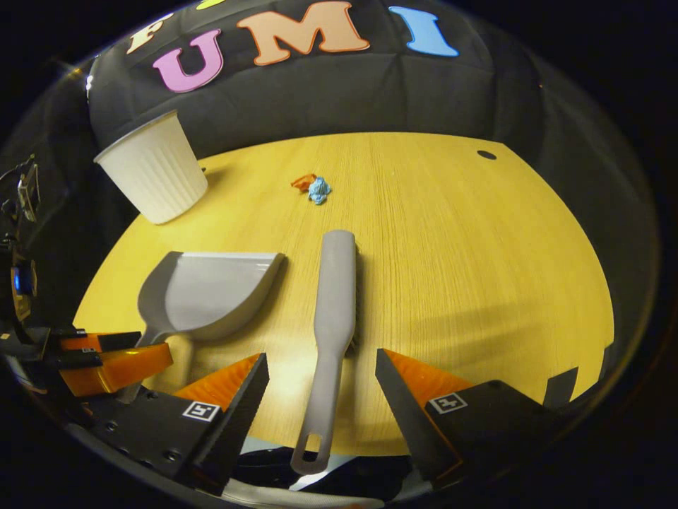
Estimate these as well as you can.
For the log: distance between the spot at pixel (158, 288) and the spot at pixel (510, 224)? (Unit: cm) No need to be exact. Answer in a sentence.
Taking depth into account, the spot at pixel (158, 288) and the spot at pixel (510, 224) are 60 centimeters apart.
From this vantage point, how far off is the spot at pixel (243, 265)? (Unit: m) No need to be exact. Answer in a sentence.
Along the camera's viewing axis, the spot at pixel (243, 265) is 0.31 meters out.
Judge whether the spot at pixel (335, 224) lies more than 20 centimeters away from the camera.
yes
